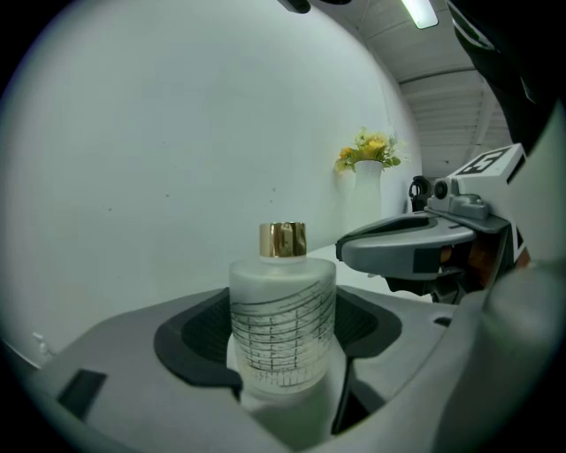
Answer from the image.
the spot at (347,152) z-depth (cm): 32
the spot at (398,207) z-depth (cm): 75
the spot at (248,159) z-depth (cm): 24
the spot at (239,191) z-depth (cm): 24
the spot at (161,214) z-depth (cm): 18
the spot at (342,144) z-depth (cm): 37
